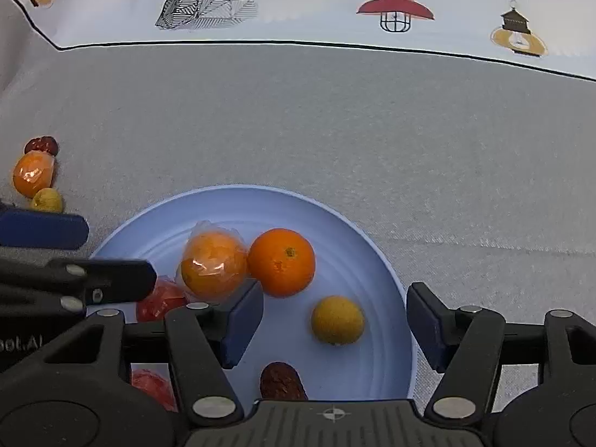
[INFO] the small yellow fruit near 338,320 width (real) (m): 0.029
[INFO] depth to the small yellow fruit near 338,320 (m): 0.203
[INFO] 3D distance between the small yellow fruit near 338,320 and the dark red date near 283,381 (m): 0.043
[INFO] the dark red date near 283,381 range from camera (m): 0.184
